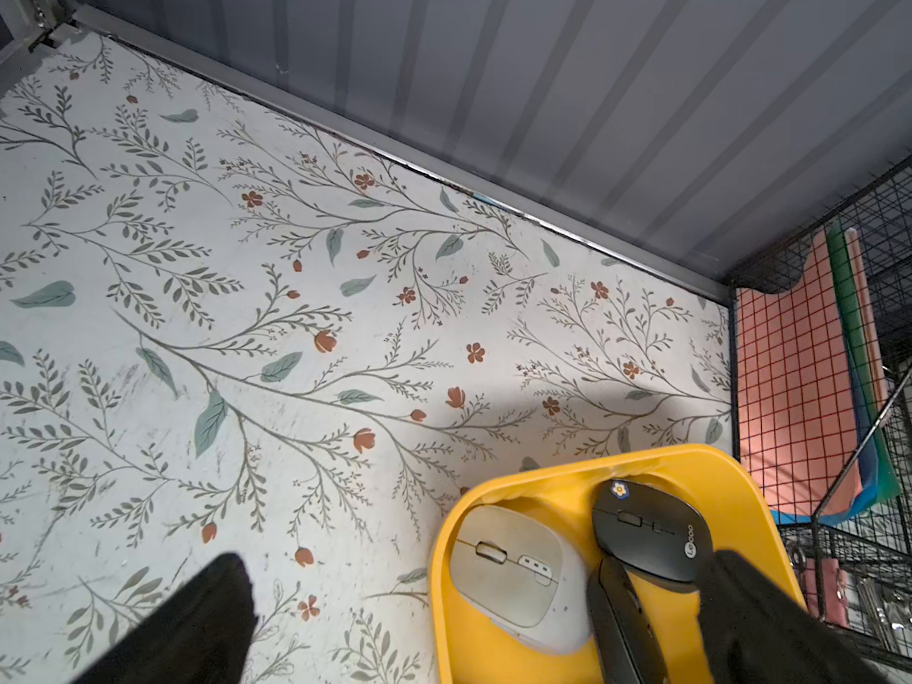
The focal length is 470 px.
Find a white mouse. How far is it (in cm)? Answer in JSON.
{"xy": [520, 573], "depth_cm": 28.1}
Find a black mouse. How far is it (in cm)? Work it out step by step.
Pixel: (649, 529)
Edges: (634, 571), (668, 493)
Size in the image = √((668 − 634)² + (571 − 493)²) = 85 px
Actual size ≈ 5.7 cm
Distance = focal length × actual size ÷ size in the image = 470 × 5.7 ÷ 85 = 31.5 cm
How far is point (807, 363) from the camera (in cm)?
37.6
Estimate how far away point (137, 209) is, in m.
0.34
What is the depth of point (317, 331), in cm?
34.8
